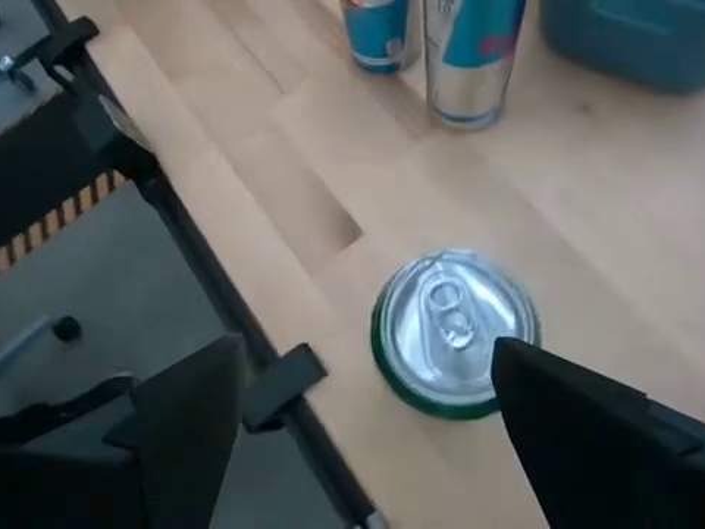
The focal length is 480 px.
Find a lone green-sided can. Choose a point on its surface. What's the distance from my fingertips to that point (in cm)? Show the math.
Where the fingertips would meet: pixel (370, 349), depth ~ 10.9 cm
Lone green-sided can: pixel (456, 331), depth ~ 16.9 cm
Forward = object depth - fingertip depth = 16.9 - 10.9 = 6.0 cm
Right of the fingertips ~ 3.6 cm
Down from the fingertips ~ 0.4 cm
Distance = sqrt(forward**2 + right**2 + down**2) = sqrt(6.0**2 + 3.6**2 + 0.4**2) = 7.0 cm
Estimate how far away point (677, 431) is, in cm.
6.4
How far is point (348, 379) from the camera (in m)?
0.291
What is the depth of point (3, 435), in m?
1.059
